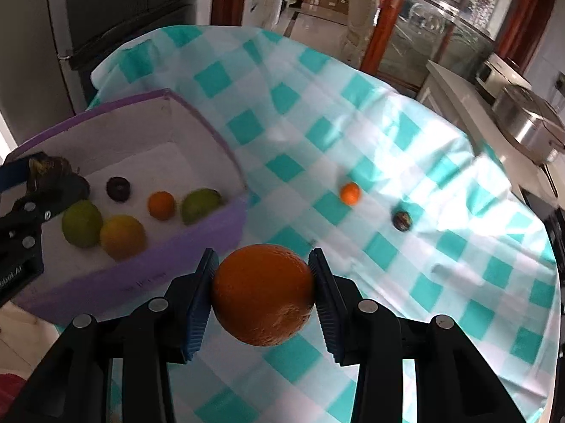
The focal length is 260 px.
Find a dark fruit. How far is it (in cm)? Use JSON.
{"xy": [118, 188], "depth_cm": 35.6}
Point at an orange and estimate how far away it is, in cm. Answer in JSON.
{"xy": [263, 286], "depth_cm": 9.3}
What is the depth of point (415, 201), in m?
0.440
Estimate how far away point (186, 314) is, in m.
0.076
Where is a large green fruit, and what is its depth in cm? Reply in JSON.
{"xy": [201, 202], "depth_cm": 32.7}
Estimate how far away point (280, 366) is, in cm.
26.7
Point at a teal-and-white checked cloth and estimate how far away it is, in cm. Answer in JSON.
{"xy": [305, 123], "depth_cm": 50.0}
